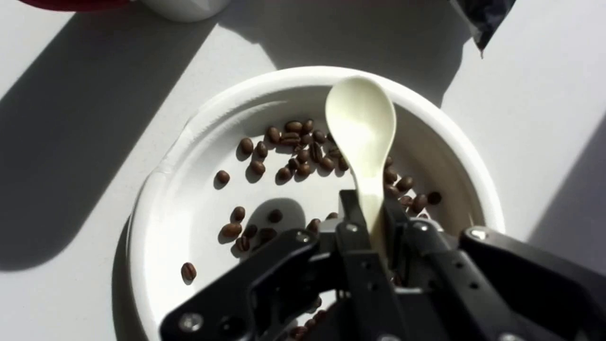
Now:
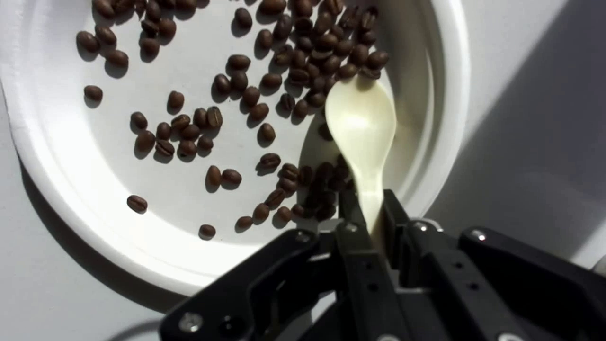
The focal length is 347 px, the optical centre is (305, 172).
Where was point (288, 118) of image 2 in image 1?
hidden
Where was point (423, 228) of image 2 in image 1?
on the gripper
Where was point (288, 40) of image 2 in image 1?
hidden
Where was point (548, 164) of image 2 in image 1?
hidden
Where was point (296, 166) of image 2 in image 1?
hidden
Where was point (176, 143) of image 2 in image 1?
hidden
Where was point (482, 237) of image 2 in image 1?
on the gripper
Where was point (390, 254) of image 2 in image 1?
on the gripper
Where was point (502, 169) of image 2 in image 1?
hidden
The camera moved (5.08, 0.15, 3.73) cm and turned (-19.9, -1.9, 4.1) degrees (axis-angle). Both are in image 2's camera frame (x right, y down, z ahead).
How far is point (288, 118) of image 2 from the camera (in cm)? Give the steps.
Same point in image 1: hidden, so can't triangulate
Estimated depth ≈ 18.6 cm
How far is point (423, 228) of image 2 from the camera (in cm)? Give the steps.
Same point in image 1: it moves with the camera, so can't triangulate
Estimated depth ≈ 12.6 cm
